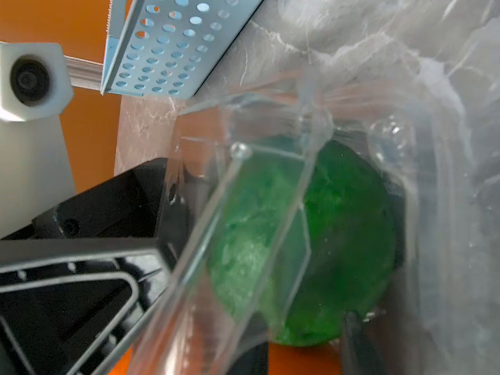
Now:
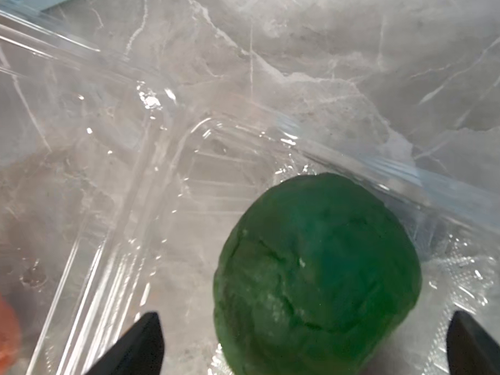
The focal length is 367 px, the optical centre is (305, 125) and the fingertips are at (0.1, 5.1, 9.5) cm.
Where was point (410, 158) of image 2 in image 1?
[443, 77]
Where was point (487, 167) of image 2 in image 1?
out of view
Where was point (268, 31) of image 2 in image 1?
[317, 26]
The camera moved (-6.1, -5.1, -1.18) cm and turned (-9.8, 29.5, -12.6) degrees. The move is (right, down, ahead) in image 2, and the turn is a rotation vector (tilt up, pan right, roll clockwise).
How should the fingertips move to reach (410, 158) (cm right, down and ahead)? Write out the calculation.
In image 1: (443, 77)
Lens distortion: small
Without the rotation = (443, 77) rotated by (9.8, -29.5, 12.6) degrees = (264, 25)
Shift in x = 264 - 410 = -146 px
Pixels from centre = 264 - 305 = -41 px
Depth = (focal length * move right - pixels from centre * move ahead) / shift = (367 * (-6.1) - (-41) * (-1.18)) / (-146) = (-2238.7 - 48.38) / (-146) = -2287.08 / (-146) = 15.7 cm
Right of the camera = (x - centre x) * depth / focal length = (410 - 305) * 15.7 / 367 = 4.5 cm
Down from the camera = (y - centre y) * depth / focal length = (158 - 125) * 15.7 / 367 = 1.4 cm
Offset = (right, down, depth) - fingertips = (4.5, 1.4, 15.7) - (0.1, 5.1, 9.5) = (4.4, -3.7, 6.2) cm
Between the fingers? no
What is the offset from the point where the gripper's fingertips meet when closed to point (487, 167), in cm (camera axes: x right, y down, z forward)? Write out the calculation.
In image 1: out of view, so can't triangulate
Depth ~ 14.4 cm
Right of the camera ~ 7.2 cm
Down from the camera ~ 1.5 cm
Offset = (right, down, depth) - fingertips = (7.2, 1.5, 14.4) - (0.1, 5.1, 9.5) = (7.1, -3.6, 4.9) cm
Between the fingers? no
